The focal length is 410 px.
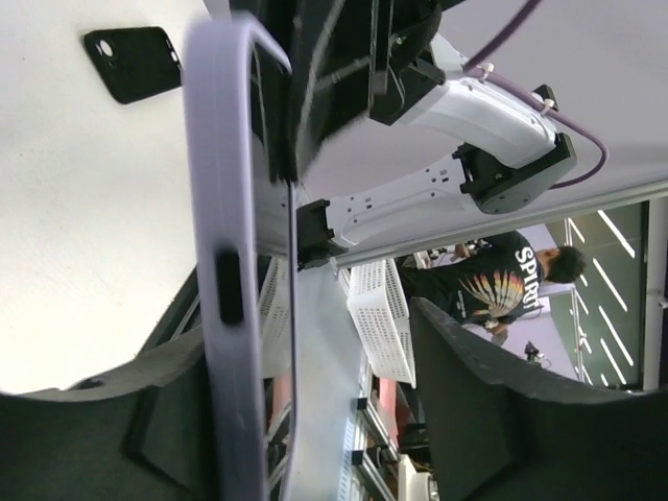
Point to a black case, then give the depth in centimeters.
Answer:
[130,63], 46.2 centimeters

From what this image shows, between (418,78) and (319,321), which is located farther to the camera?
(319,321)

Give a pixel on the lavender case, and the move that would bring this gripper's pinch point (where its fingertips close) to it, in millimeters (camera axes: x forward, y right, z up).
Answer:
[224,240], offset (-69, -20, 20)

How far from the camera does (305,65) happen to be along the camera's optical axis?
13.1 centimetres

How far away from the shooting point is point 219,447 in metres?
0.097

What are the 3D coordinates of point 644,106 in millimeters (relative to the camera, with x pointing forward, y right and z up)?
(720, 548, 266)

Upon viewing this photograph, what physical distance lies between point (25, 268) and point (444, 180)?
0.428 m

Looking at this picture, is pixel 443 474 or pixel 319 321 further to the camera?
pixel 319 321

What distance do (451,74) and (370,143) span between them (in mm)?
537

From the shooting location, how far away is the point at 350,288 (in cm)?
102.7

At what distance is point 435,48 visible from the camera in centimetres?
31.1

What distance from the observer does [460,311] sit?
211.6 cm

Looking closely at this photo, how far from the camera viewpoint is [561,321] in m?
3.900

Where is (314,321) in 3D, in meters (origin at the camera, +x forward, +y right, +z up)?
(0.797, -0.041, -0.126)

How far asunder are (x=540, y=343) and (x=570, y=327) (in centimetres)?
42.2

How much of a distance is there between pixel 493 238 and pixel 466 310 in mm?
397

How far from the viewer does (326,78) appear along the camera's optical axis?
0.149 metres

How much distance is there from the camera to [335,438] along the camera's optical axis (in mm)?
772

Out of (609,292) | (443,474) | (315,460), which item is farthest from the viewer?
(609,292)
